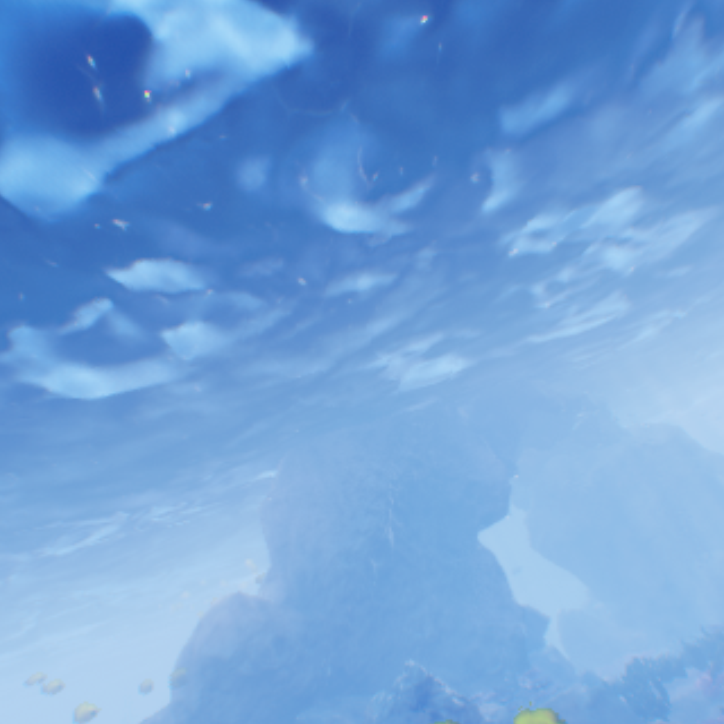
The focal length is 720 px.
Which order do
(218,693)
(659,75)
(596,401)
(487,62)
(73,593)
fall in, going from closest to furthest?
(487,62), (659,75), (218,693), (73,593), (596,401)

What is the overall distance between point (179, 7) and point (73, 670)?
239 feet

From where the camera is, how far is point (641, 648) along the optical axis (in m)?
32.3

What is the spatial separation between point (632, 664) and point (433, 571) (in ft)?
23.0

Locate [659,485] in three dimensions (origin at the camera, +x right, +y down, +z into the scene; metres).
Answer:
(14.70, 6.21, 34.62)

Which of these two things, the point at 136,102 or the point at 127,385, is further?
the point at 127,385

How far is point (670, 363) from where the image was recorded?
37.1m

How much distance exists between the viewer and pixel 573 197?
1531cm

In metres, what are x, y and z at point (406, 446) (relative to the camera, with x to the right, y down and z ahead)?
(1.58, 3.10, 25.09)

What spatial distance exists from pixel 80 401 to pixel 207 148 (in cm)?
742

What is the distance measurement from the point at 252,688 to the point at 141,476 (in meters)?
6.92

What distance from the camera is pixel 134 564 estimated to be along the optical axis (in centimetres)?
3228

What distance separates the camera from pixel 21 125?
8492 millimetres

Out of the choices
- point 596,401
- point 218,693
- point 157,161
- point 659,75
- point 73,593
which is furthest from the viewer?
point 596,401

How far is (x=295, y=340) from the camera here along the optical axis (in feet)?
54.1

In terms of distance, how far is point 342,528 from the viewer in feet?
72.4

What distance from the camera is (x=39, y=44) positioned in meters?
7.71

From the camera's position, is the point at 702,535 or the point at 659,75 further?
the point at 702,535

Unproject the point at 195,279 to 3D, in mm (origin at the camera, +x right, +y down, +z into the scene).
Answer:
(-2779, -1296, 12639)

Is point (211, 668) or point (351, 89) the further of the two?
point (211, 668)

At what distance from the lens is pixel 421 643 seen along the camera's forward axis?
2187 cm

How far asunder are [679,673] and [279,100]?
1852cm

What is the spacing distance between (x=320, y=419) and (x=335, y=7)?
15.2m
